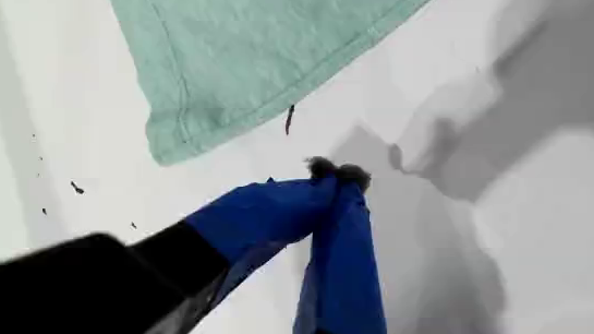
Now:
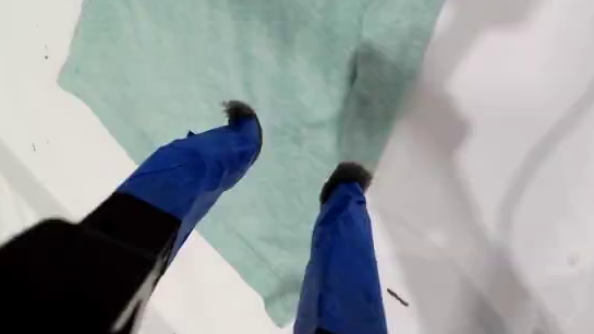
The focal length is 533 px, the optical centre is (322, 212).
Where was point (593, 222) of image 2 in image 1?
out of view
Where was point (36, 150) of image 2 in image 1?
out of view
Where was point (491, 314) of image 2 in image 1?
[476, 299]
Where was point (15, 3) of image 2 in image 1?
out of view
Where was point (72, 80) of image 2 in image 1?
out of view
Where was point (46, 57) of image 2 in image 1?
out of view
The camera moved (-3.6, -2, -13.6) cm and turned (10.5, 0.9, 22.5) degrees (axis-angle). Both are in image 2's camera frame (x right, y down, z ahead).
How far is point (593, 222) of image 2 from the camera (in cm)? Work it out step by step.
Same point in image 1: out of view, so can't triangulate
Estimated depth ≈ 25.6 cm
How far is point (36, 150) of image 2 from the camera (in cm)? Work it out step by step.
Same point in image 1: out of view, so can't triangulate
Estimated depth ≈ 43.4 cm
